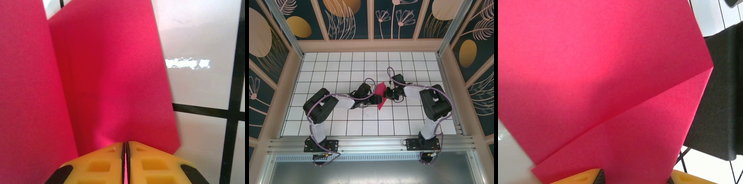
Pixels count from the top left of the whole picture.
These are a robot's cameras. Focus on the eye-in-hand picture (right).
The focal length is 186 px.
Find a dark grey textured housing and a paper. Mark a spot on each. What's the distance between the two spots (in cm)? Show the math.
Dark grey textured housing: at (735, 90), depth ≈ 8.3 cm
Paper: at (599, 66), depth ≈ 7.8 cm
Difference across the image ≈ 6.1 cm
Depth difference = 8.3 - 7.8 = 0.5 cm
Straight-line distance = √(difference across the image² + depth difference²) = √(6.1² + 0.5²) = 6.1 cm
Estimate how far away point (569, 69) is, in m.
0.081
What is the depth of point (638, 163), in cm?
8.3
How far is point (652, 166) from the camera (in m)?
0.083
